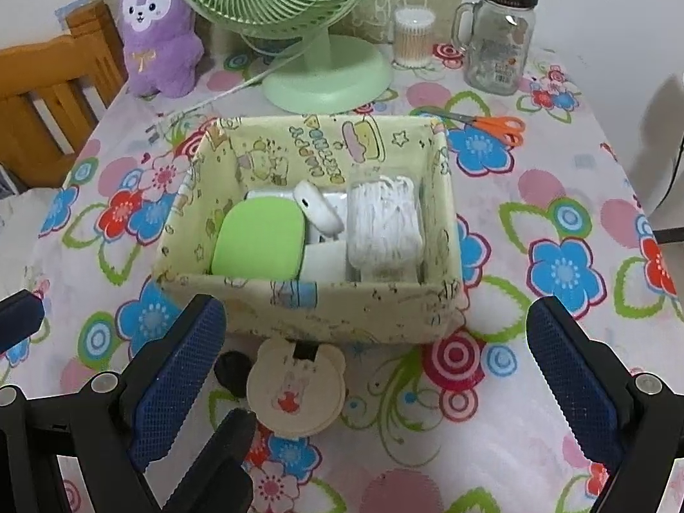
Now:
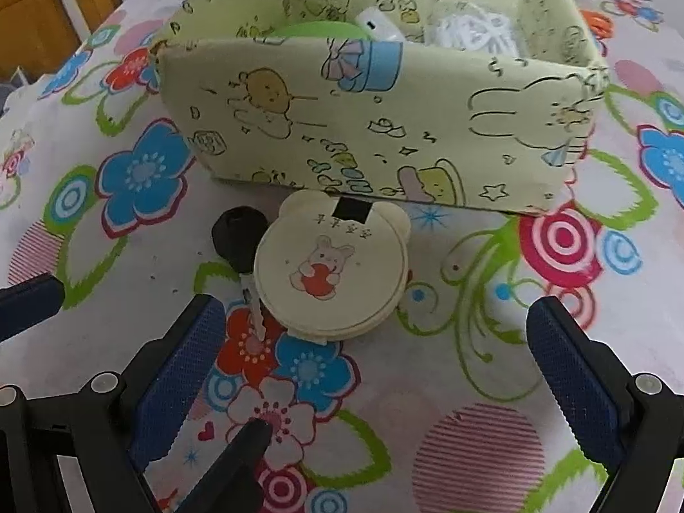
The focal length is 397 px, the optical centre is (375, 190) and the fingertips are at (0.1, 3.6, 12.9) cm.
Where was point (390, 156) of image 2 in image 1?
[323, 328]
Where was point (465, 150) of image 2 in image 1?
[370, 324]
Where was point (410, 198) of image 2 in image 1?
[342, 341]
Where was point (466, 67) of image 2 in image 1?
[359, 296]
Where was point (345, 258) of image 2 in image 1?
[304, 386]
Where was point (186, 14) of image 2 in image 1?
[169, 235]
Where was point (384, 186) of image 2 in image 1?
[323, 338]
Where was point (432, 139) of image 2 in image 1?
[347, 322]
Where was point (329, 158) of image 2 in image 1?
[284, 326]
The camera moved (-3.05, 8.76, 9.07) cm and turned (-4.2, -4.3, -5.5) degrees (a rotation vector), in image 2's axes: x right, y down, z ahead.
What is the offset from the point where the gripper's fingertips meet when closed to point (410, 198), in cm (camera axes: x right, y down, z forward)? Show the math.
Same point in image 1: (342, 341)
Lens distortion: too large to triangulate
Estimated depth ≈ 20.3 cm
Right of the camera = (x - centre x) · depth / focal length = (410 - 375) · 20.3 / 397 = 1.8 cm
Down from the camera = (y - centre y) · depth / focal length = (198 - 190) · 20.3 / 397 = 0.4 cm
Offset = (right, down, depth) - fingertips = (1.8, 0.4, 20.3) - (0.1, 3.6, 12.9) = (1.7, -3.2, 7.4) cm
Would the fingertips close on that exact spot? no
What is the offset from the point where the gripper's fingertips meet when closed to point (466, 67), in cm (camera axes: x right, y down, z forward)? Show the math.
Same point in image 1: (359, 296)
Lens distortion: small
Corrected for the turn = (359, 296) rotated by (4.2, 4.3, 5.5) degrees = (380, 265)
Shift in y = 265 - 67 = 198 px
Pixels from centre = 265 - 190 = 75 px
Depth = (focal length · move down - pixels from centre · move ahead) / shift = (397 · 8.76 - 75 · 9.07) / 198 = (3477.72 - 680.25) / 198 = 2797.47 / 198 = 14.1 cm
Right of the camera ≈ 3.4 cm
Down from the camera ≈ -4.6 cm
Offset = (right, down, depth) - fingertips = (3.4, -4.6, 14.1) - (0.1, 3.6, 12.9) = (3.3, -8.2, 1.2) cm
Would the fingertips close on that exact spot? no
